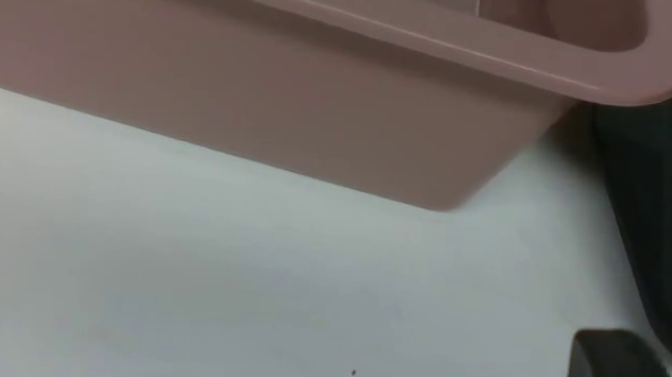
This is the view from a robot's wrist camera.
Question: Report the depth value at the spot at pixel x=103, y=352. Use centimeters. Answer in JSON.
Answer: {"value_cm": 23.7}

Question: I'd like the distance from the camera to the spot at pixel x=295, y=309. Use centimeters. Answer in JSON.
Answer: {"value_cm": 26.0}

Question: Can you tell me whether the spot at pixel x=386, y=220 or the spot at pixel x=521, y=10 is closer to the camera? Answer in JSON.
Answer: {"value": "spot at pixel x=386, y=220"}

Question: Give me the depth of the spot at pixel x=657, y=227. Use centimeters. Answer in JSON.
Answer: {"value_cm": 30.5}

